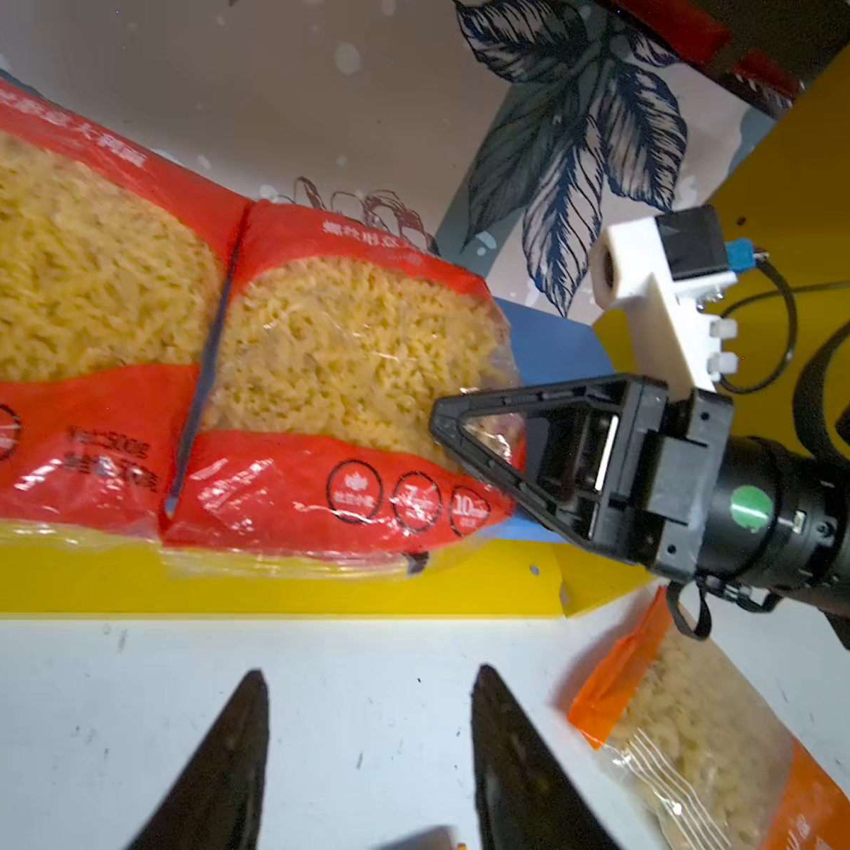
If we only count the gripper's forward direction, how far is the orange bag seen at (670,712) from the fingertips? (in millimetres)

160 mm

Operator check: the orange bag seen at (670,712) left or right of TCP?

right

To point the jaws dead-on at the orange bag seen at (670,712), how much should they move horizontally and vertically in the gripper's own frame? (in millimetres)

225 mm to the right, 256 mm down

